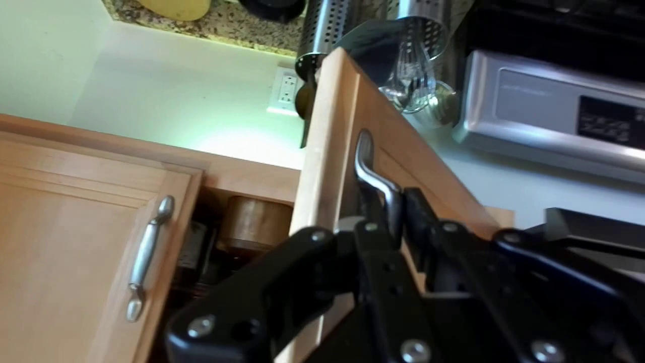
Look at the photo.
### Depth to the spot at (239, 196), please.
46.7 cm

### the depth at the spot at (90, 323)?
37.0 cm

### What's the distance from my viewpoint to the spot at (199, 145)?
78.6 cm

